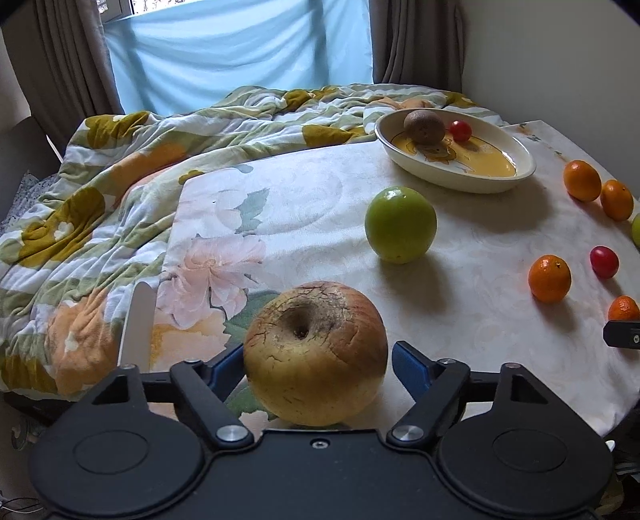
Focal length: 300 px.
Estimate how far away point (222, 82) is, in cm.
116.7
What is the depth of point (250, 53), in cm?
109.4
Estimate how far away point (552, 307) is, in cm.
17.8
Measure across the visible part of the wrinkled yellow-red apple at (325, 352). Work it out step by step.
Real size ≈ 6.2 cm
Opposite edges: (245, 368), (387, 341)
Size in the image = √((387 - 245)² + (368 - 341)²) = 145 px
